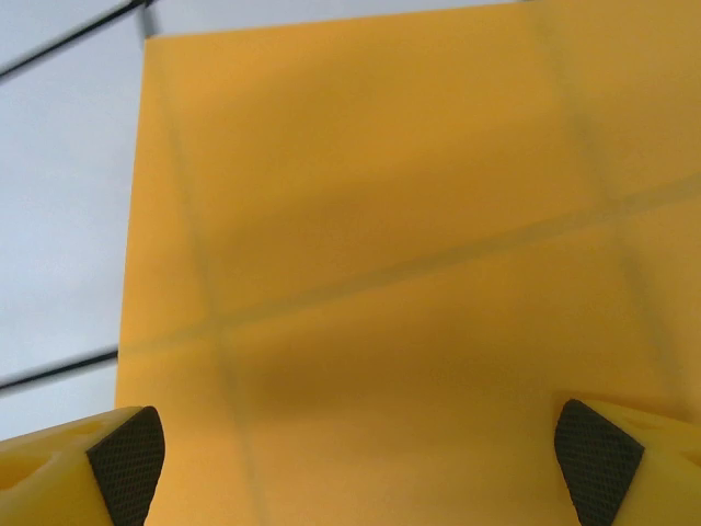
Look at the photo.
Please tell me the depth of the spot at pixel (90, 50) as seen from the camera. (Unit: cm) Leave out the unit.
13.3
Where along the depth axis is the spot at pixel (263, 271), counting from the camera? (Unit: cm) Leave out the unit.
11.5
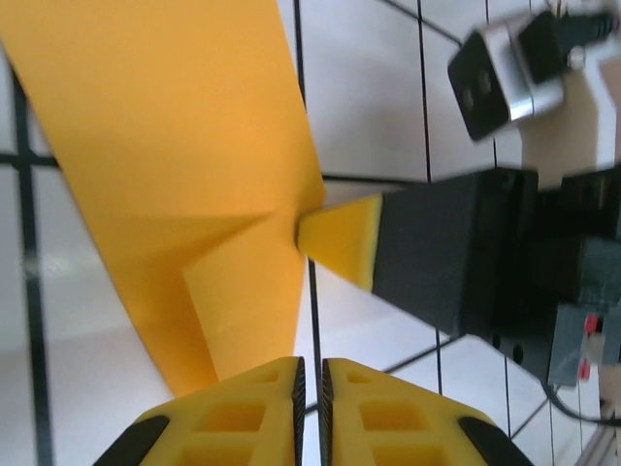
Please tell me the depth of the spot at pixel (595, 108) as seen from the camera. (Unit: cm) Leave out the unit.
13.5
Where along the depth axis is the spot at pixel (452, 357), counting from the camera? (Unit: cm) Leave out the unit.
24.7
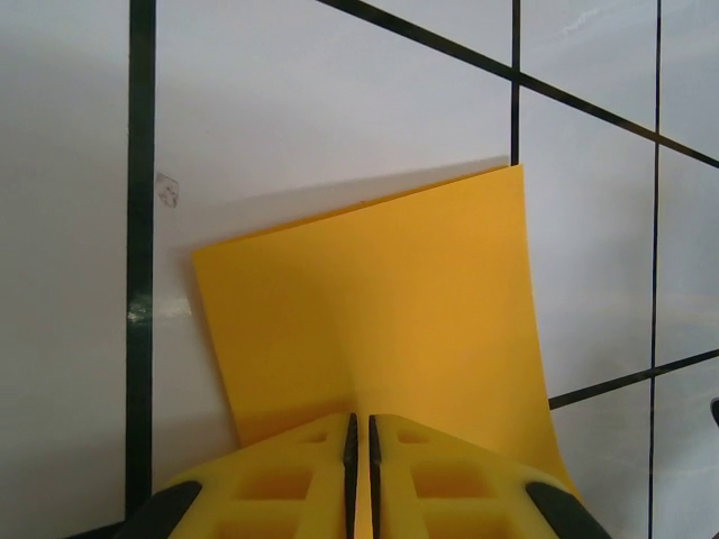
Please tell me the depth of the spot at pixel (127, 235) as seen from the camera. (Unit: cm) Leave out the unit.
7.1
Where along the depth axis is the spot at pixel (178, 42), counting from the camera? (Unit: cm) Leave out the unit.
7.5
